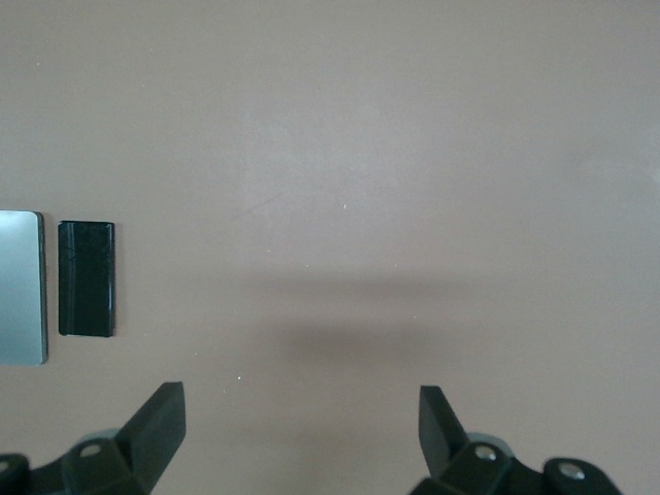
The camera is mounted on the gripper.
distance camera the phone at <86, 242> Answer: 0.533 m
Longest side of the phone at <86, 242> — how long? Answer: 0.156 m
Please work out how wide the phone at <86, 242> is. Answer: 0.075 m
